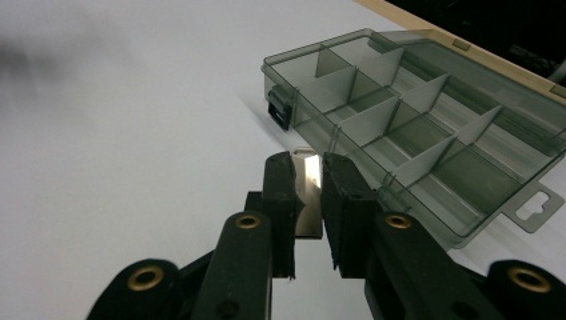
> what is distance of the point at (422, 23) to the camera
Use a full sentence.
The point at (422, 23) appears at a camera distance of 449 millimetres.
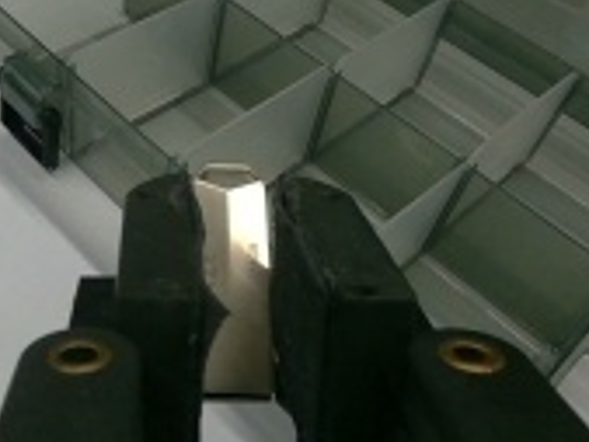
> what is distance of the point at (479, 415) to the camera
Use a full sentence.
The point at (479, 415) appears at a camera distance of 65 millimetres.
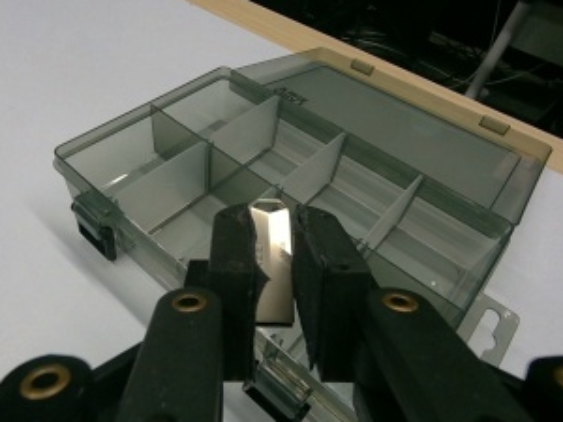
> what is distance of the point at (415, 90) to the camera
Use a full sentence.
The point at (415, 90) appears at a camera distance of 349 millimetres.
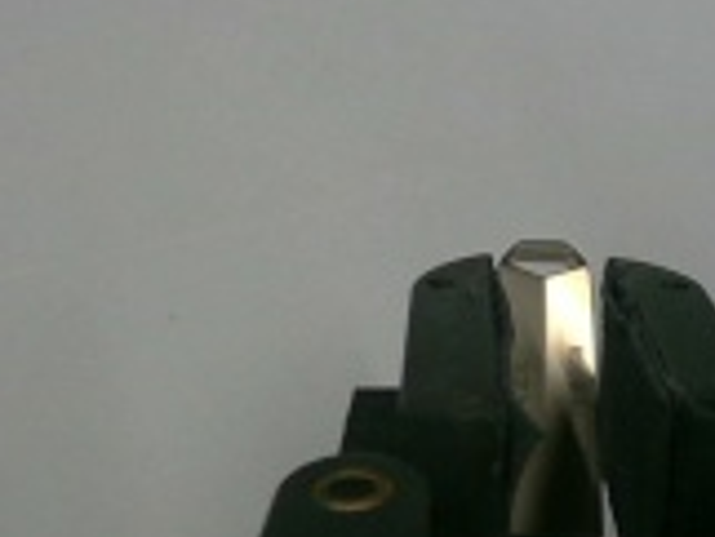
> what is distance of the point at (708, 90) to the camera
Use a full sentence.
The point at (708, 90) appears at a camera distance of 157 millimetres.
